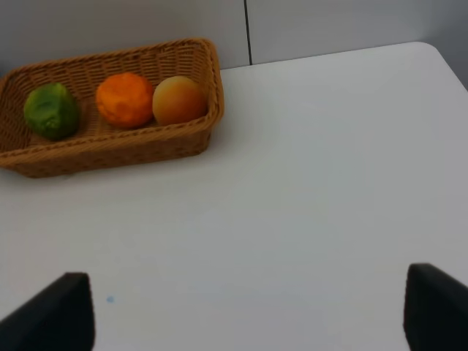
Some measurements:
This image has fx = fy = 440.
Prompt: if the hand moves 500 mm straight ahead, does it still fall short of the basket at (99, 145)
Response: no

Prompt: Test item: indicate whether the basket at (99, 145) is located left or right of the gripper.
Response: left

